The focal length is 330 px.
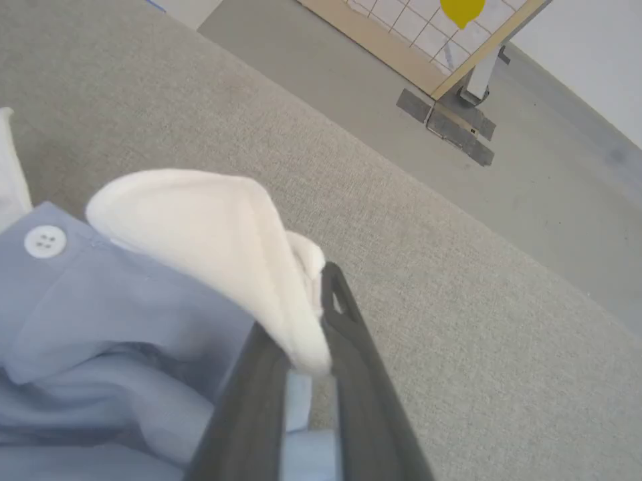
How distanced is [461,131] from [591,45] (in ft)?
0.92

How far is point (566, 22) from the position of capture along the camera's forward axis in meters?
0.64

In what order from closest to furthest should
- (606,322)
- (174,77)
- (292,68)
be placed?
(174,77) < (606,322) < (292,68)

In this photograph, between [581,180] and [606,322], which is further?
[581,180]

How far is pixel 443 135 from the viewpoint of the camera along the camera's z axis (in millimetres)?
723

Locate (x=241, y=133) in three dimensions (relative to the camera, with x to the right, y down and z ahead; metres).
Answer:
(-0.050, -0.068, 0.205)

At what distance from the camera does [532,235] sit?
766 mm

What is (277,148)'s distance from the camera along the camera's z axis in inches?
8.36

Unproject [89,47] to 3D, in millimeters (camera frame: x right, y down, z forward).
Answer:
(-137, -116, 182)

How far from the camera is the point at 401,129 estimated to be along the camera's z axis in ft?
2.28

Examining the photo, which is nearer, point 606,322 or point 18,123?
point 18,123

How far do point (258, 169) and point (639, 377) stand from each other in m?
0.36

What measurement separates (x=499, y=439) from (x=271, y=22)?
757 mm

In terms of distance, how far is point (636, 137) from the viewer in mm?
777

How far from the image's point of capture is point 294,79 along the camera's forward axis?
64.8 centimetres

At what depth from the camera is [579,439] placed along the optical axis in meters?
0.24

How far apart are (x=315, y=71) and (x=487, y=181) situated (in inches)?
17.34

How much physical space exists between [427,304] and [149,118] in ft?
0.69

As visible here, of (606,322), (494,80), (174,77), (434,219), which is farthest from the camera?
(494,80)

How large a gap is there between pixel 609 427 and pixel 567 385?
0.06 m

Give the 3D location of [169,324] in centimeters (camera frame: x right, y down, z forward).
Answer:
(-6.2, 3.5, 13.2)

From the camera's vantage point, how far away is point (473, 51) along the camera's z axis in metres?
0.59
